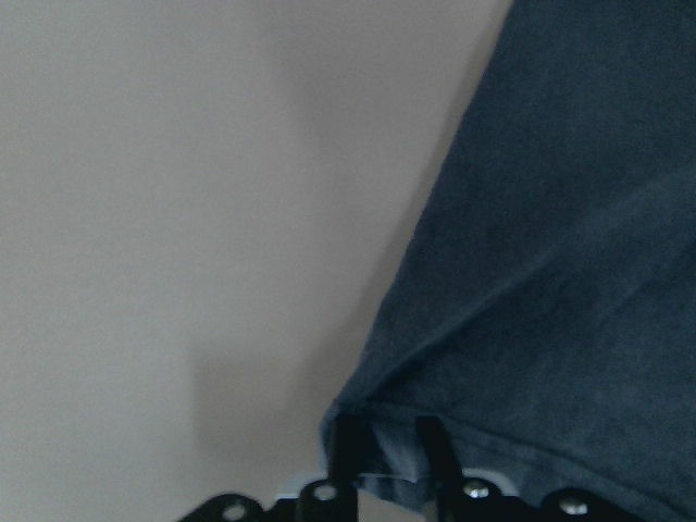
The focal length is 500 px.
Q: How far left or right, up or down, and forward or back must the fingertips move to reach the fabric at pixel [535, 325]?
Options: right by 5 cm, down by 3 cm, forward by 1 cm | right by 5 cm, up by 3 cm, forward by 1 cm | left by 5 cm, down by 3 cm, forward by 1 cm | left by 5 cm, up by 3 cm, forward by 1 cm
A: right by 5 cm, up by 3 cm, forward by 1 cm
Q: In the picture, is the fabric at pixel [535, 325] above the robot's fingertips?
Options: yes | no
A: yes
